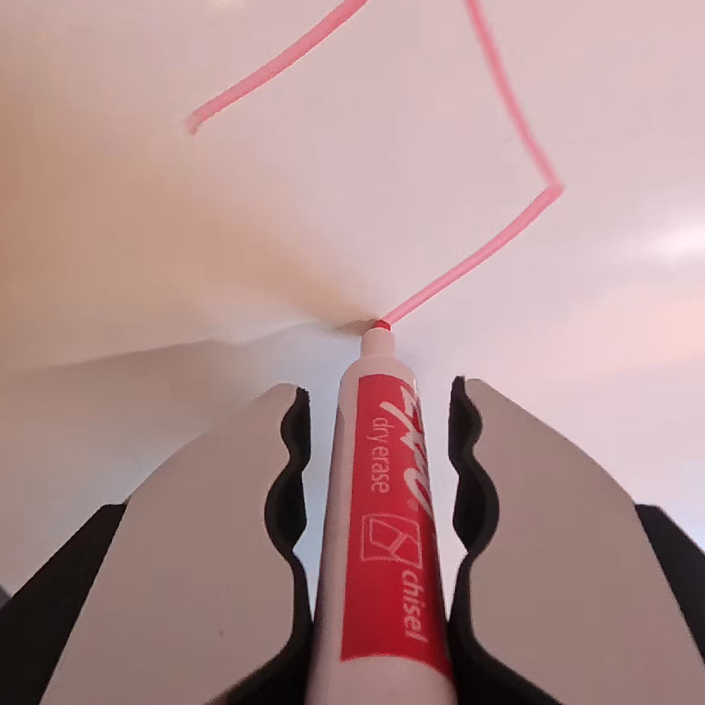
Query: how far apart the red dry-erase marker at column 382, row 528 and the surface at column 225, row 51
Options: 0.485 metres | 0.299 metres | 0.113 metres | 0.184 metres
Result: 0.113 metres
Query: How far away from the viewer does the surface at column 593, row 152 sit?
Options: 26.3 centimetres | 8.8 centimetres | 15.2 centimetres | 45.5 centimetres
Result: 15.2 centimetres
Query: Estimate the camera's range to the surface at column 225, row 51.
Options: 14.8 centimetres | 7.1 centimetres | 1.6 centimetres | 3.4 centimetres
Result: 14.8 centimetres
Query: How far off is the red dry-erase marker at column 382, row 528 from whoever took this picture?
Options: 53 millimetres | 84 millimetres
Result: 84 millimetres
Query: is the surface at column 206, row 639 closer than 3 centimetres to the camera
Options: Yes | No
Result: No
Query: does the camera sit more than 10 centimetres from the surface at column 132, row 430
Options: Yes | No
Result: Yes
